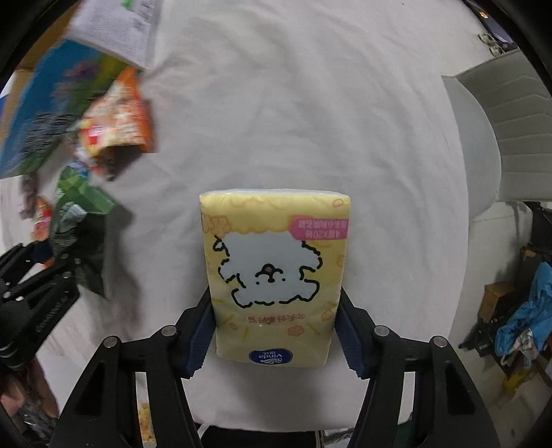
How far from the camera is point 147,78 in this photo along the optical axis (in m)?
0.133

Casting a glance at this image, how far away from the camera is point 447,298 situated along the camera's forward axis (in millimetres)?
136

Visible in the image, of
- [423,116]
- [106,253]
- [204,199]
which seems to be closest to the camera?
[204,199]

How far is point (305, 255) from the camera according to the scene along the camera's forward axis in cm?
8.8

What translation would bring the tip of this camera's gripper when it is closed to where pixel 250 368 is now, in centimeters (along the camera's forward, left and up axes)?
(4.0, 2.3, -8.9)

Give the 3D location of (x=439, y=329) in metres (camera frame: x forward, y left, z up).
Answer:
(0.142, -0.157, -0.091)

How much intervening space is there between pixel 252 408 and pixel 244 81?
323 millimetres

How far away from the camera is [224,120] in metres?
0.137

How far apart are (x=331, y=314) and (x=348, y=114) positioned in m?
0.128

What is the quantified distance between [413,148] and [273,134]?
10.3 centimetres

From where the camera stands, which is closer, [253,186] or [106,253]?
[253,186]

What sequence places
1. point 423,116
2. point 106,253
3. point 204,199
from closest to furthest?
point 204,199 → point 423,116 → point 106,253

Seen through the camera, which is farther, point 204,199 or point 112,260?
point 112,260

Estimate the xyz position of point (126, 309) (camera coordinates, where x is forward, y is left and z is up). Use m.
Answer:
(0.181, 0.162, -0.083)

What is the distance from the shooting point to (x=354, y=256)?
14.2 centimetres

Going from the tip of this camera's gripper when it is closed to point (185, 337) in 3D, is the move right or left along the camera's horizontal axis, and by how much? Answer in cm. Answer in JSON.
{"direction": "left", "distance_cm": 3.6}

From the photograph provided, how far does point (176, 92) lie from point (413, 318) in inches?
10.95

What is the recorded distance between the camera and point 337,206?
8.4cm

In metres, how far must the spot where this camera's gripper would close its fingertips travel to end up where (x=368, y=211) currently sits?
0.082

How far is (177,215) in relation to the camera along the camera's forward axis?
15.3 centimetres

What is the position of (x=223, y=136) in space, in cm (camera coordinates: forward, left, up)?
(13.9, 3.7, 7.0)

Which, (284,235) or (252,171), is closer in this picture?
(284,235)

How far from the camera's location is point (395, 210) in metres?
0.132

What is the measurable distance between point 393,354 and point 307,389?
15.6 cm

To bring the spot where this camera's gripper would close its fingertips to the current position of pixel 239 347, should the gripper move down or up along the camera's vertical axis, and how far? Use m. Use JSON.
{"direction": "down", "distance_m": 0.023}

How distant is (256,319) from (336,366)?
0.400 feet

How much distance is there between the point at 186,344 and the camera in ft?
0.224
